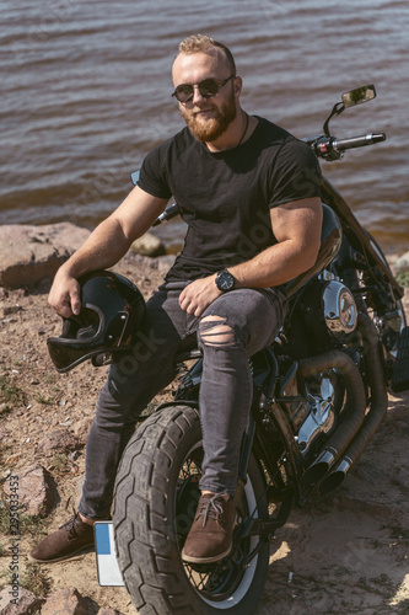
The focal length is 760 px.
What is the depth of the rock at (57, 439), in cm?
391.8
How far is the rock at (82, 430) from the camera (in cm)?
402.0
